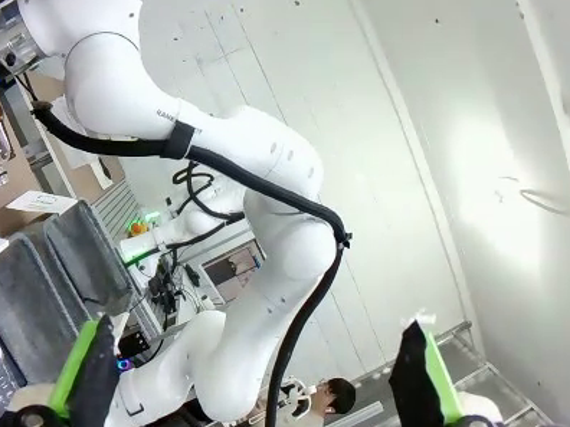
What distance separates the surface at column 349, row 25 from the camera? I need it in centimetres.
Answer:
390.9
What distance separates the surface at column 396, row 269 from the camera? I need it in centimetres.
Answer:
422.4
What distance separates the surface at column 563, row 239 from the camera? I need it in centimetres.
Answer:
266.7
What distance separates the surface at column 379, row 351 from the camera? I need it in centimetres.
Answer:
431.4
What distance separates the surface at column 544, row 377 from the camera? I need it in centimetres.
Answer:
323.4
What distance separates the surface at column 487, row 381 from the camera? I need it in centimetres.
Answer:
382.8
